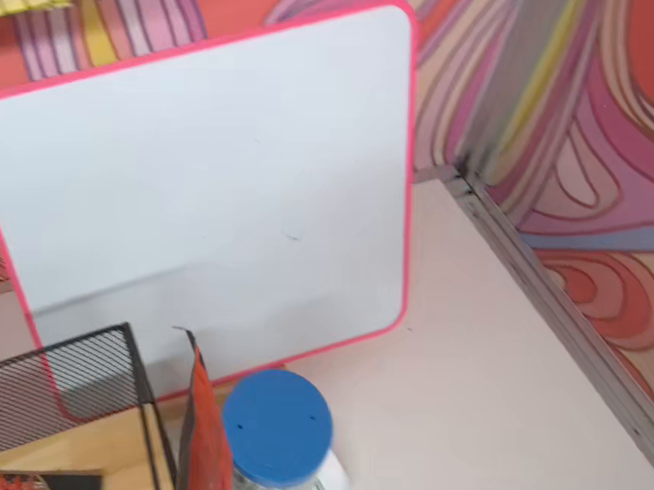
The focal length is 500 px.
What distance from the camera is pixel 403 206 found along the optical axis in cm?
48.7

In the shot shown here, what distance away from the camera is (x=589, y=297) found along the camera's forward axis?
648 millimetres

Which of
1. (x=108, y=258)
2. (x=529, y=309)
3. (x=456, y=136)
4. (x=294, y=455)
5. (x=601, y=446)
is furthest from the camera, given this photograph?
(x=456, y=136)

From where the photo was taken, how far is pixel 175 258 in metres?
0.406

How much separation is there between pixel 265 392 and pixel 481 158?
540 mm

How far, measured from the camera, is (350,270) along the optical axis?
19.26 inches

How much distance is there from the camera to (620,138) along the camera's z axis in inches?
23.10

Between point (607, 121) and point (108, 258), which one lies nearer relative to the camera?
point (108, 258)

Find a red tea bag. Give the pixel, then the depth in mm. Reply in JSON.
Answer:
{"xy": [206, 468], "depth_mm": 120}

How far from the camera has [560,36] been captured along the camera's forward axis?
0.623 metres

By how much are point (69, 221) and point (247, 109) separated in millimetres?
158

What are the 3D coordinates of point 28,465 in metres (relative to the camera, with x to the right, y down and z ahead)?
(-0.202, 0.141, 0.294)

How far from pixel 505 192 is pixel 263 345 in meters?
0.408

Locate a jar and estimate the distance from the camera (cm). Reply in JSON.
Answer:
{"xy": [275, 446], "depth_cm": 29.2}

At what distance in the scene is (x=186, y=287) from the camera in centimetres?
42.0

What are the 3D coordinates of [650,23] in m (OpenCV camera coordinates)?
(0.262, -0.171, 0.543)

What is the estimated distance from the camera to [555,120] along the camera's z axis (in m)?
0.650

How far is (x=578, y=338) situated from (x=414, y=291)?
178 mm
